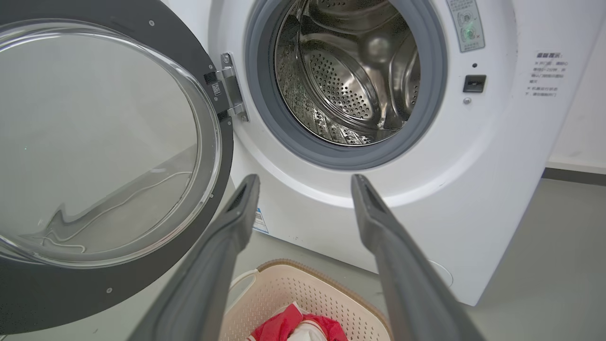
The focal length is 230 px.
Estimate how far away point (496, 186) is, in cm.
32.5
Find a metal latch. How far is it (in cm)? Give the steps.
Pixel: (226, 74)
Edge pixels: (221, 55), (236, 115)
Size in the image = √((236 − 221)² + (115 − 55)²) = 62 px
True size ≈ 12.1 cm
Distance = focal length × true size / size in the image = 230 × 12.1 / 62 = 44.9 cm
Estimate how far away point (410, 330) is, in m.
0.057
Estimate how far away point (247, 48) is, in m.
0.430
